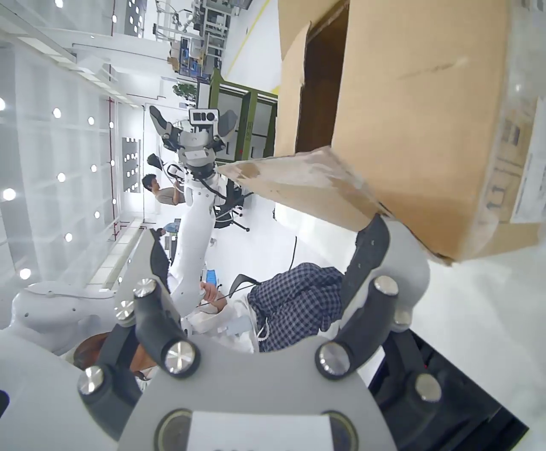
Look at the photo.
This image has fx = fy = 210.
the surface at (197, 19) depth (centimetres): 394.0
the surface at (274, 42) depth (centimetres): 228.9
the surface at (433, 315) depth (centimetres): 26.1
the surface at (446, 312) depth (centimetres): 24.5
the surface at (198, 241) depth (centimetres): 53.7
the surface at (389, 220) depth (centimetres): 9.0
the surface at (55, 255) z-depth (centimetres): 425.5
